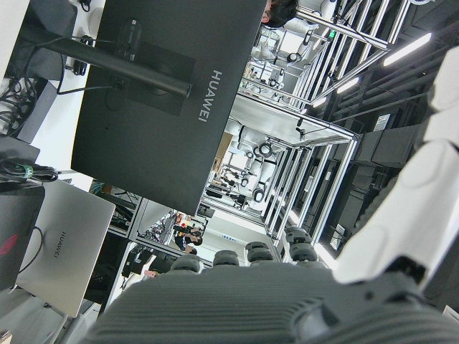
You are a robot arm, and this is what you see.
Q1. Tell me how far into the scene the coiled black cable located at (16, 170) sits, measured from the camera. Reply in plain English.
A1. It's 25.5 inches away.

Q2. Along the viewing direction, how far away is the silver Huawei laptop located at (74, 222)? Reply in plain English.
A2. Depth: 33.6 inches.

